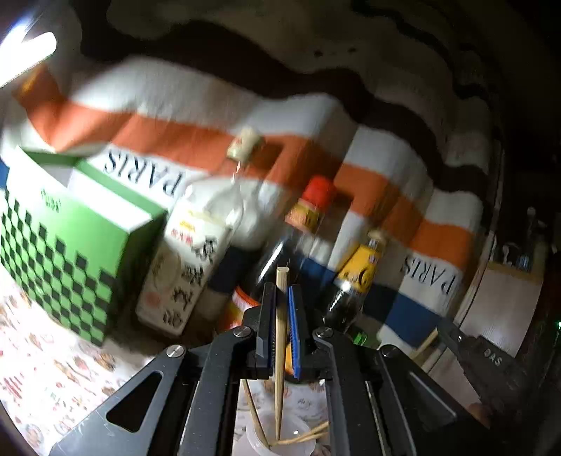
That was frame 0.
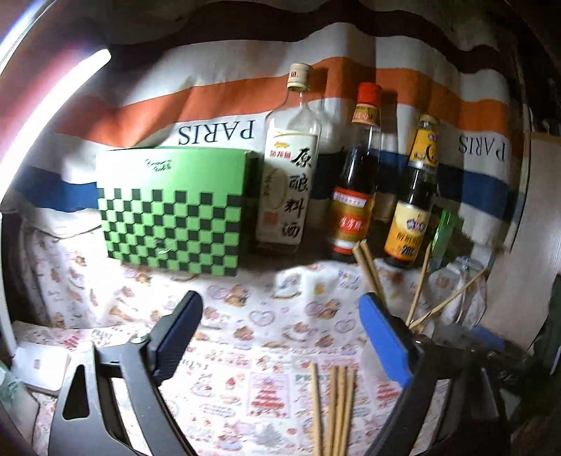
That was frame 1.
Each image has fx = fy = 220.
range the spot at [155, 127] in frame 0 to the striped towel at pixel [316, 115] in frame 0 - 7.6 inches
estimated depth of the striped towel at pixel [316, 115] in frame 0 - 9.0 inches
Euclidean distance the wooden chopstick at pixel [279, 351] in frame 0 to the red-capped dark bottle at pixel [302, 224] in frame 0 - 5.5 inches
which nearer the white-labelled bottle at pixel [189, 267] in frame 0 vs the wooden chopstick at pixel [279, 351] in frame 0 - the wooden chopstick
